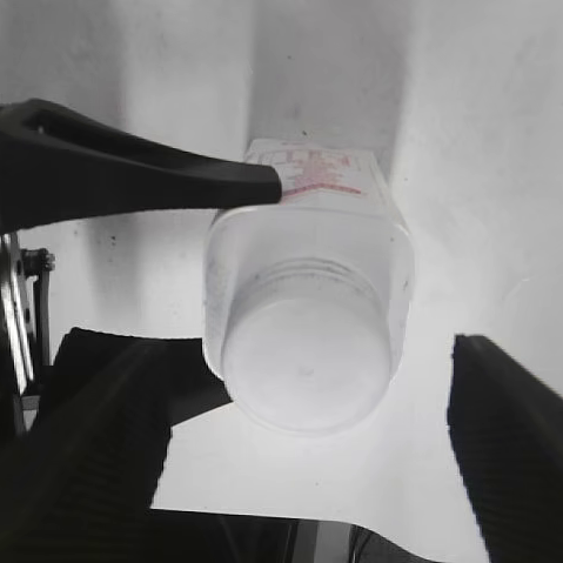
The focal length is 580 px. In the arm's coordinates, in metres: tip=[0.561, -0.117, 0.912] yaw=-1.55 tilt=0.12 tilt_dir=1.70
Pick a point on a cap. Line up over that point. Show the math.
Cap: at (303, 356)
Going straight down, the gripper lands at: (314, 360)
Offset right in the image ≈ -0.002 m
Offset up in the image ≈ 0.001 m
Image right, in the arm's axes = (cos(yaw), sin(yaw)) = (cos(-1.55), sin(-1.55)) = (0.021, -1.000)
Image up, in the arm's axes = (-sin(yaw), cos(yaw)) = (1.000, 0.021)
Move = offset right × image right + offset up × image up = -0.002 × (0.021, -1.000) + 0.001 × (1.000, 0.021) = (0.001, 0.002) m
Goal = tip + move = (0.561, -0.117) + (0.001, 0.002) = (0.562, -0.115) m
Length of the move = √(0.001² + 0.002²) = 0.002 m
Lined up before the move (within 0.02 m)? 0.002 < 0.02, so yes
